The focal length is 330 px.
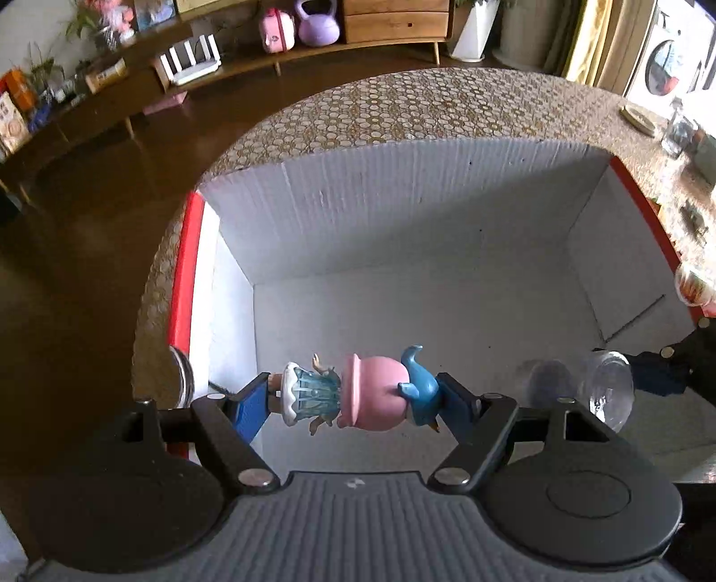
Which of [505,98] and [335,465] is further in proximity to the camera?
[505,98]

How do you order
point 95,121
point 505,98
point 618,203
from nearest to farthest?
point 618,203, point 505,98, point 95,121

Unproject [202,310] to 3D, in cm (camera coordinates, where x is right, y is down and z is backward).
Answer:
(-7.3, 0.6, -14.8)

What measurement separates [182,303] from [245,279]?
0.363 feet

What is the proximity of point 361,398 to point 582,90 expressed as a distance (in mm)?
660

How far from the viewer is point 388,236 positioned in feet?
0.757

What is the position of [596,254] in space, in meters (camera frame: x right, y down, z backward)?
(0.190, -0.034, -0.212)

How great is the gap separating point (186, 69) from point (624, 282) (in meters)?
1.762

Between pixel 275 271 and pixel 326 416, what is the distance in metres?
0.142

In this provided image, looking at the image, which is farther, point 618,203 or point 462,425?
point 618,203

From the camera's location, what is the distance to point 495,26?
128.8cm

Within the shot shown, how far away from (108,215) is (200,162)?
44.6 cm

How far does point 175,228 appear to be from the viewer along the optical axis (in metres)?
0.295

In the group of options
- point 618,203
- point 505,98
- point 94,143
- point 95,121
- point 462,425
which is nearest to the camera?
point 462,425

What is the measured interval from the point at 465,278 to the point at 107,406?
3.333 ft

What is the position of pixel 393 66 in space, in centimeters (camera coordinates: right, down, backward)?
(19.0, -114.4, -135.8)

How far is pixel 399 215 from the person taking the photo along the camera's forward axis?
0.705 feet

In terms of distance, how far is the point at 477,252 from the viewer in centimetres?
25.7

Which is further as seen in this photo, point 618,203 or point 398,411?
point 618,203

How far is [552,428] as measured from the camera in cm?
7.1

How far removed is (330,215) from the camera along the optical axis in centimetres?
21.0

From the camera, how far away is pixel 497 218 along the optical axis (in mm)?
224

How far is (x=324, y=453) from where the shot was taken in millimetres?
198
